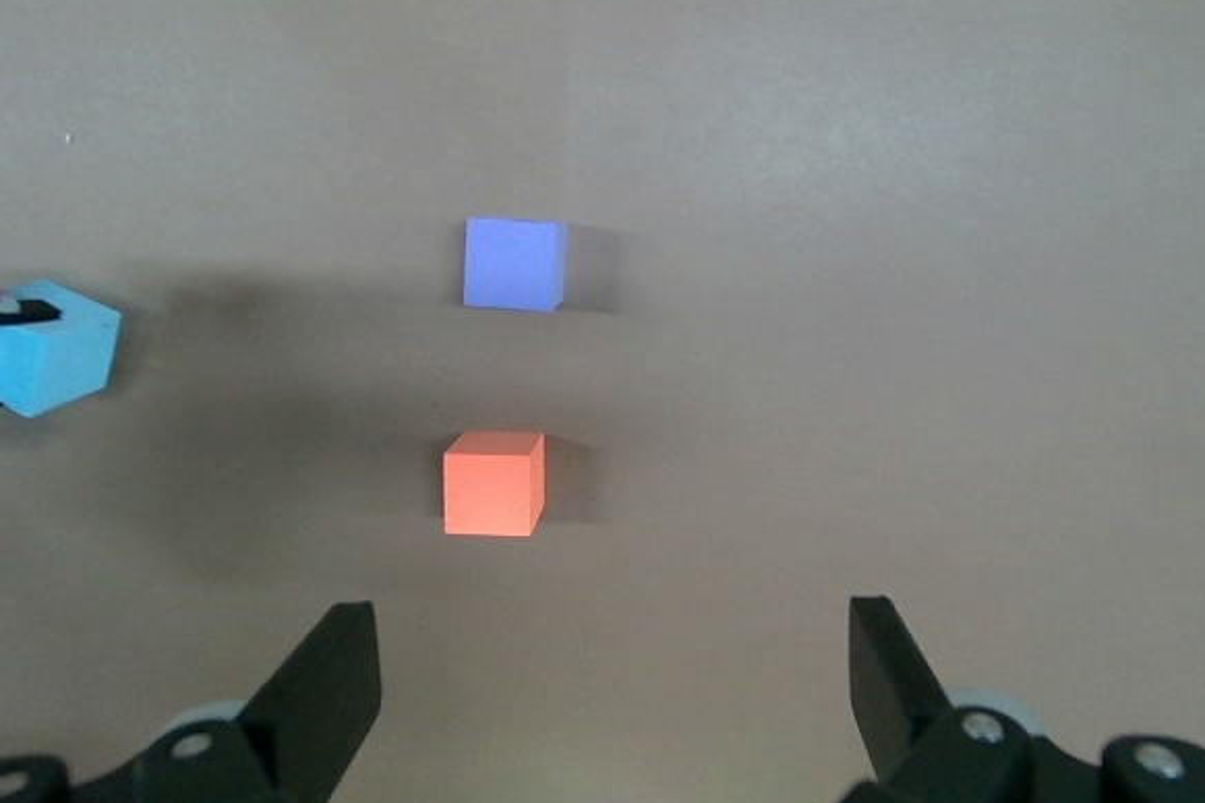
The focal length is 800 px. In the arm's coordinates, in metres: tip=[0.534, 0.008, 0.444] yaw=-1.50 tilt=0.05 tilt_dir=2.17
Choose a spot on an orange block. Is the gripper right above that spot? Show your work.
Orange block: pixel (489, 468)
Spot straight below the gripper: (670, 319)
Offset right in the image: about -0.127 m
Offset up in the image: about -0.098 m
Image right, in the arm's axes = (cos(yaw), sin(yaw)) = (cos(-1.50), sin(-1.50)) = (0.071, -0.997)
Image up, in the arm's axes = (-sin(yaw), cos(yaw)) = (0.997, 0.071)
Move = offset right * image right + offset up * image up = -0.127 * (0.071, -0.997) + (-0.098) * (0.997, 0.071) = (-0.107, 0.120) m
New position = tip + move = (0.534, 0.008) + (-0.107, 0.120) = (0.427, 0.128) m
Distance to move = sqrt((-0.107)^2 + 0.120^2) = 0.161 m
Lined up (within 0.02 m)? 0.161 >= 0.02, so no
